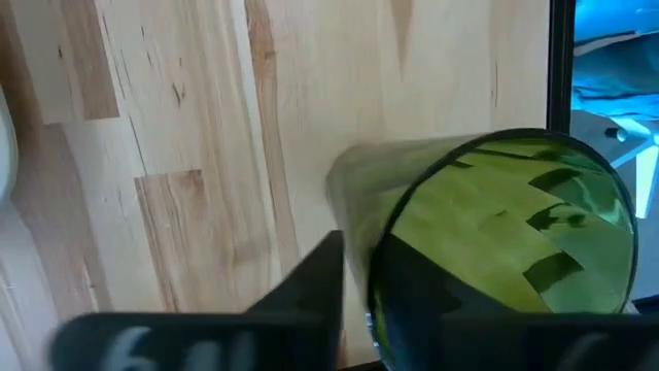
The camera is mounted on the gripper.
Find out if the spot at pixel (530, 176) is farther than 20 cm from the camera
no
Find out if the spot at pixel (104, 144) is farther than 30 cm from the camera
no
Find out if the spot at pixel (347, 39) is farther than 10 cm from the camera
yes
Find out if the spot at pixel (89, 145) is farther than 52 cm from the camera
no
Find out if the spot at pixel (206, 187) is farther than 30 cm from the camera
no
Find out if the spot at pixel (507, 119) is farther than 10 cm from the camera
yes
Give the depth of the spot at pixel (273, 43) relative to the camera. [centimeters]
22.2
